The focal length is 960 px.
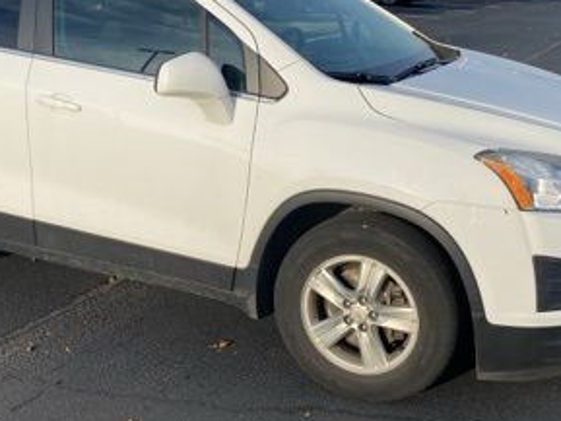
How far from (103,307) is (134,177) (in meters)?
0.96

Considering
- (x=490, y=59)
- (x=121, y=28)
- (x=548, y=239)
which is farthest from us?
(x=490, y=59)

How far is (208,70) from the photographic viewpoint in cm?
369

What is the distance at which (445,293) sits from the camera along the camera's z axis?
3.63 metres

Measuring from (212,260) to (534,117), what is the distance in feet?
4.65

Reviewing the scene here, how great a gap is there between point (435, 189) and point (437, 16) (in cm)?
2194

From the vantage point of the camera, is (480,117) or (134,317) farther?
(134,317)

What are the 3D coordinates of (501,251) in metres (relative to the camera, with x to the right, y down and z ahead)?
(0.79, 0.14, 3.51)

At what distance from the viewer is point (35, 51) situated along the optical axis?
4.29 m

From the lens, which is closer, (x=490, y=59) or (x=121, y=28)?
(x=121, y=28)

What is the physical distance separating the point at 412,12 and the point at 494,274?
2314 cm

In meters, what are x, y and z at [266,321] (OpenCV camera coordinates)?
(-0.07, 0.53, 4.65)

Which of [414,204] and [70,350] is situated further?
[70,350]

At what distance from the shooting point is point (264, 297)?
4.03 metres

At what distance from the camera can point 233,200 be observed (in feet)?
12.7

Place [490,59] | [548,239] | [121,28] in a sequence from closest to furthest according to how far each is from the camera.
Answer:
[548,239] < [121,28] < [490,59]

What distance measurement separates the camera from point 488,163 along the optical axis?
11.5ft

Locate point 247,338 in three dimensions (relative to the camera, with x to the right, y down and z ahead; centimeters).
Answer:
(-15, 59, 445)

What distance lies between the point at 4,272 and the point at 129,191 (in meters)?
1.44

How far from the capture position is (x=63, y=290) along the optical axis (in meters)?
4.97

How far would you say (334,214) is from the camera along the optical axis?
153 inches

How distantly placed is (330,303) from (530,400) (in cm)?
91

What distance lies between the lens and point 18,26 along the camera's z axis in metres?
4.36
